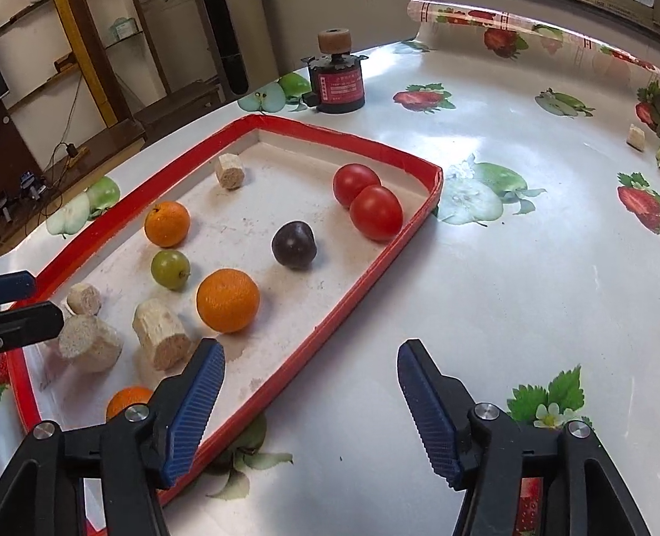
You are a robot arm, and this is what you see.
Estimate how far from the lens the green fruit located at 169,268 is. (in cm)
20cm
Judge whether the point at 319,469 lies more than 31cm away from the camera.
no
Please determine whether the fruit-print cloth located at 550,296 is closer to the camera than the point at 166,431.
no
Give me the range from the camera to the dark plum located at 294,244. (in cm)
20cm
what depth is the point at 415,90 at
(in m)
0.37m
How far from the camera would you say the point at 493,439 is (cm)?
7cm
